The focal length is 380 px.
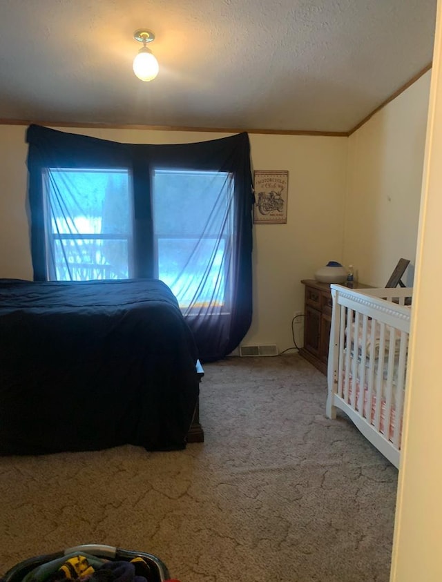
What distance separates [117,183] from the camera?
136 inches

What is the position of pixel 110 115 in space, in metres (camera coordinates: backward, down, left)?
(-3.29, -1.51, 0.95)

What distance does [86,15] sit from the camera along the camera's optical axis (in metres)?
2.18

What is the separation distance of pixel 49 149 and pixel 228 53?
5.73 feet

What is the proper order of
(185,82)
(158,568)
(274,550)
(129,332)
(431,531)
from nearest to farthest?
1. (431,531)
2. (158,568)
3. (274,550)
4. (129,332)
5. (185,82)

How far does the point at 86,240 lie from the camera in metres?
3.47

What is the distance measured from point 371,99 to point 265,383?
248 centimetres

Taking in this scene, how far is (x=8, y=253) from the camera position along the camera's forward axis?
3453mm

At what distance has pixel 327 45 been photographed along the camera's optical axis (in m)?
2.47

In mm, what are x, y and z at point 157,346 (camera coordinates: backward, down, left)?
(-2098, 302, 345)

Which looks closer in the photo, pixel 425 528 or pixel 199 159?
pixel 425 528

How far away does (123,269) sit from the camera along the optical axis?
3584mm

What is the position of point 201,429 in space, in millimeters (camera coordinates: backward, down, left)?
(-2248, 813, 115)

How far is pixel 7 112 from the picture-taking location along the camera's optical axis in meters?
3.20

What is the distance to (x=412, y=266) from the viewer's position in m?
2.90

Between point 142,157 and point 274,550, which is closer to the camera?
point 274,550

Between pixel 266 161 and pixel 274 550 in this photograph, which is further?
pixel 266 161

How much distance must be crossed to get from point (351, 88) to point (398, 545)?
311 cm

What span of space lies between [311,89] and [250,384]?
239 cm

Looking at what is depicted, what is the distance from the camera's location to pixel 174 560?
143 cm

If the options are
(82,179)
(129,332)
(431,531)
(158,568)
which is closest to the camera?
(431,531)

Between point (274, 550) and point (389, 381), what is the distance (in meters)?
0.92

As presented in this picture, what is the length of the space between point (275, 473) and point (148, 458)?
68 cm
